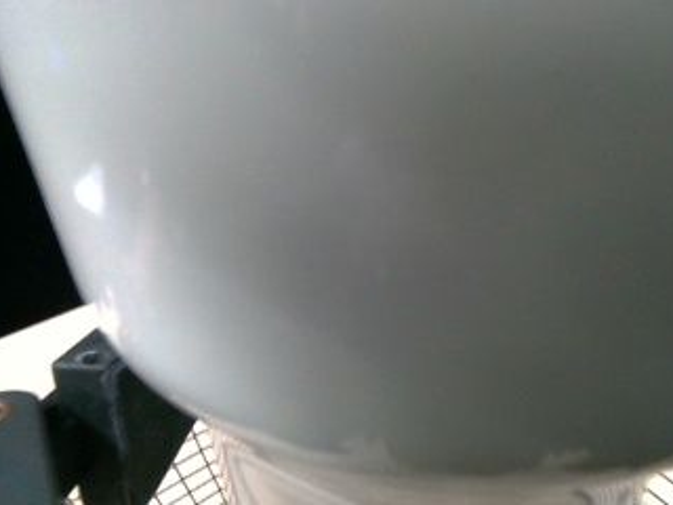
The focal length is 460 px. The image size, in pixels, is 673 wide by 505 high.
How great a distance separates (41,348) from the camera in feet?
1.366

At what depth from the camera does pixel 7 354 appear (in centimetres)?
41.3

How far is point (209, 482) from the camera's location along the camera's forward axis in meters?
0.307

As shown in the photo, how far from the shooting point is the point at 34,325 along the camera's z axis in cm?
46.0
